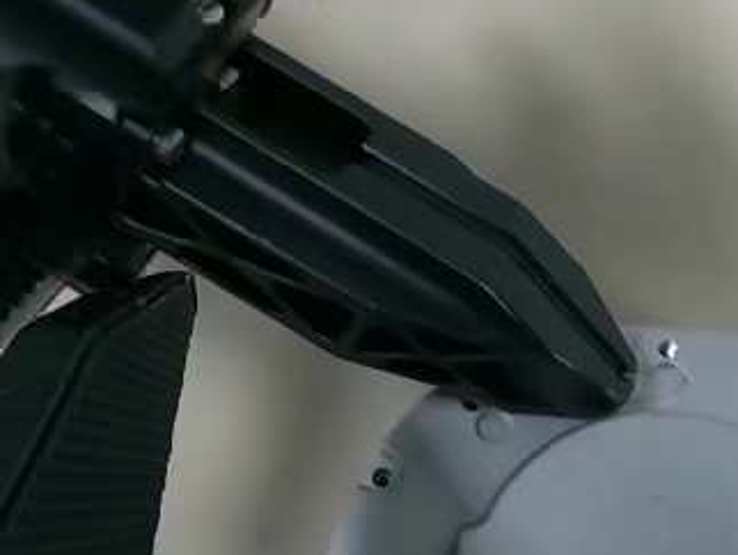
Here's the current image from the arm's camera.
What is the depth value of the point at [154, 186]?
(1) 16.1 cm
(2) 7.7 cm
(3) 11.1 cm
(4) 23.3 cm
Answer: (3)
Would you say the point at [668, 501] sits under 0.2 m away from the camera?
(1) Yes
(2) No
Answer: (1)
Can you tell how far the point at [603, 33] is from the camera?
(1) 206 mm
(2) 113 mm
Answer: (1)
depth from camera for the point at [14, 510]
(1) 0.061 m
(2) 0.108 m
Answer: (1)
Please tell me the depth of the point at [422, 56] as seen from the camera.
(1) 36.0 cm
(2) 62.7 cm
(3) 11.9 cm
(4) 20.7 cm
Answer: (4)
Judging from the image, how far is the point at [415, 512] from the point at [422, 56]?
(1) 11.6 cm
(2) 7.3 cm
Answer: (1)
